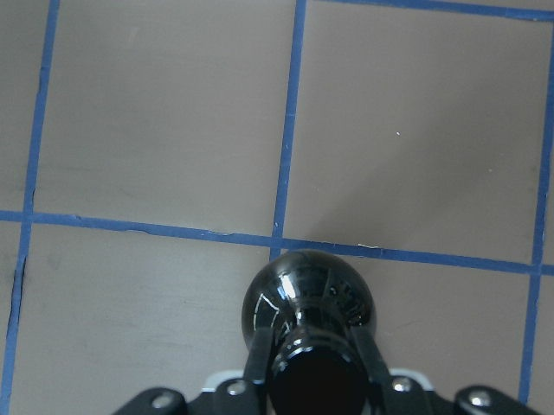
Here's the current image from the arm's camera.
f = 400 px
What's the depth to the spot at pixel (396, 103)?

Approximately 37.9 centimeters.

If I'm looking through this camera, how far away is the spot at pixel (114, 112)?

Close to 38.6 centimeters.

How far away from the viewer does the spot at pixel (123, 280) sit?

Roughly 38.1 centimeters.

What is the direct line distance between the spot at pixel (114, 112) and the spot at pixel (449, 84)?

Estimated: 32.1 centimeters.

The spot at pixel (449, 84) closer than 50 centimeters to the lens?

Yep

Measure the straight-line distance from the spot at pixel (396, 103) to the spot at pixel (304, 245).

It's about 16.1 centimeters.

What distance is there between the spot at pixel (123, 280) and the spot at pixel (115, 324)?

Roughly 4.2 centimeters.

How far back from the lens is the spot at pixel (97, 234)?

I'd estimate 38.3 centimeters.

